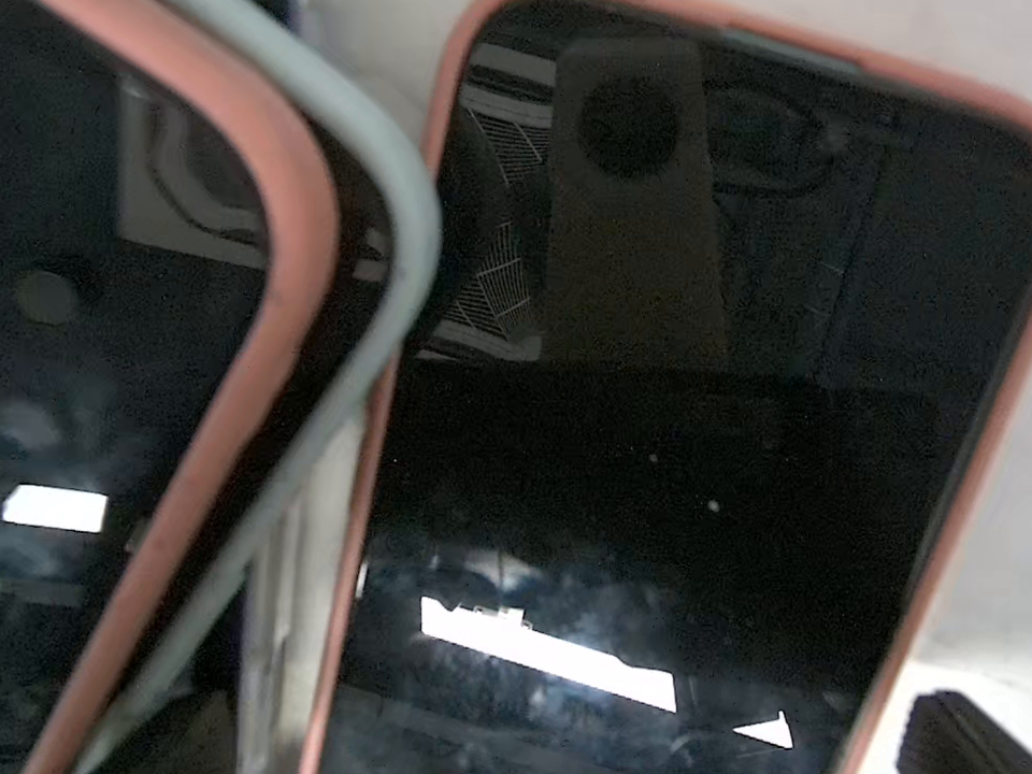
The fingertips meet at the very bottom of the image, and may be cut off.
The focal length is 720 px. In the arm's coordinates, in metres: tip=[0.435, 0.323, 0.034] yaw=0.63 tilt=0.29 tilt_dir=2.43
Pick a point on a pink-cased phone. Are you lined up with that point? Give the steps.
Pink-cased phone: pixel (671, 486)
Spot straight below the gripper: (559, 683)
Offset right in the picture ≈ 0.015 m
Offset up in the picture ≈ 0.030 m
Picture right, in the arm's axes = (cos(yaw), sin(yaw)) = (cos(0.63), sin(0.63)) = (0.808, 0.589)
Picture up, in the arm's axes = (-sin(yaw), cos(yaw)) = (-0.589, 0.808)
Move = offset right × picture right + offset up × picture up = 0.015 × (0.808, 0.589) + 0.030 × (-0.589, 0.808) = (-0.006, 0.033) m
Target = tip + move = (0.435, 0.323) + (-0.006, 0.033) = (0.429, 0.356) m
Length of the move = √((-0.006)² + 0.033²) = 0.034 m
Lined up (within 0.02 m)? 0.034 ≥ 0.02, so no
